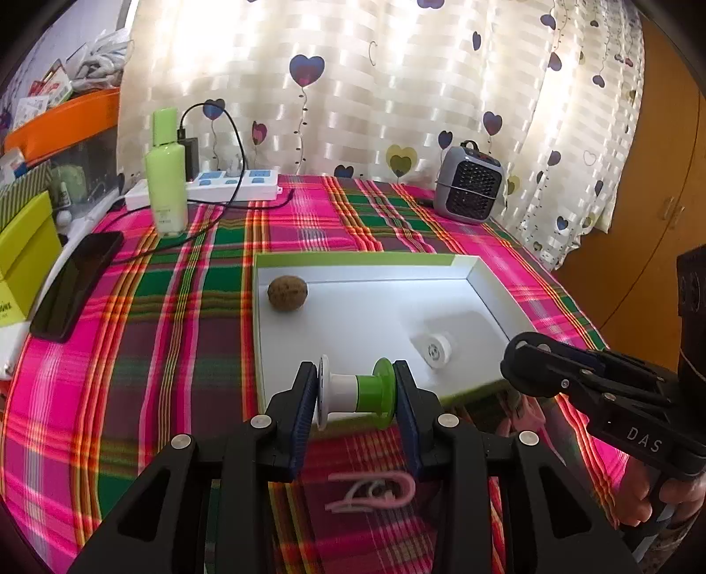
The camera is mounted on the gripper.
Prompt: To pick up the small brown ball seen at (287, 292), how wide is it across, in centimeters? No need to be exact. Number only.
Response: 3

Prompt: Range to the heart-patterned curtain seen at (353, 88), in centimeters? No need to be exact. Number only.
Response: 39

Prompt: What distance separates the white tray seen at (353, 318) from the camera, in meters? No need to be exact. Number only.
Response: 0.23

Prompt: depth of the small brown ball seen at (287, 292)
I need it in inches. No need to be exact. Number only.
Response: 8

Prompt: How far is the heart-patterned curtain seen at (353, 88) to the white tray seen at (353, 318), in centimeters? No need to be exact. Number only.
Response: 44

